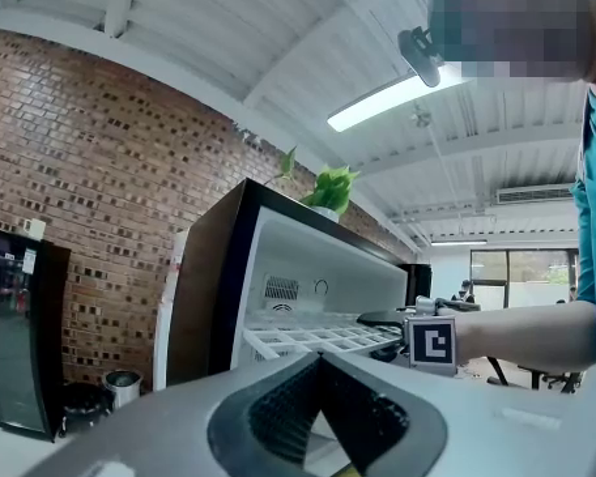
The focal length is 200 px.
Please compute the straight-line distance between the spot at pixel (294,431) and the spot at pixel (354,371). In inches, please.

1.7 in

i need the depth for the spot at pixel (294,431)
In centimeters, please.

6.9 cm

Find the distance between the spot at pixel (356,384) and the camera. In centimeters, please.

6.6 cm

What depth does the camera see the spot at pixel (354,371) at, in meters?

0.072 m

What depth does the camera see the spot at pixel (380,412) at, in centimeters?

5.2 cm

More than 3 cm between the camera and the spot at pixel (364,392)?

Yes

